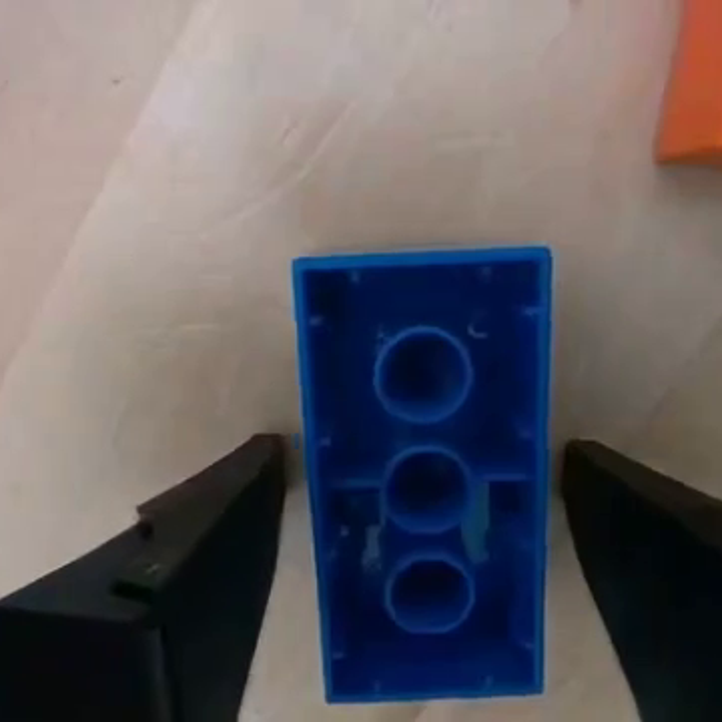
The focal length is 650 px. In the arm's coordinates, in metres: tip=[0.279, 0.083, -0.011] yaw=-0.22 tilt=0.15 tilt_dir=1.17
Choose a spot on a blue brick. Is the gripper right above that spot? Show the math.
Blue brick: at (422, 472)
Going straight down, the gripper lands at: (428, 480)
Gap right in the image ≈ -0.003 m
Gap up in the image ≈ 0.007 m
Image right, in the arm's axes = (cos(yaw), sin(yaw)) = (cos(-0.22), sin(-0.22)) = (0.976, -0.218)
Image up, in the arm's axes = (-sin(yaw), cos(yaw)) = (0.218, 0.976)
Move = gap right × image right + gap up × image up = -0.003 × (0.976, -0.218) + 0.007 × (0.218, 0.976) = (-0.001, 0.007) m
New position = tip + move = (0.279, 0.083) + (-0.001, 0.007) = (0.278, 0.090) m
Length of the move = √((-0.001)² + 0.007²) = 0.007 m
Lined up (within 0.02 m)? 0.007 < 0.02, so yes
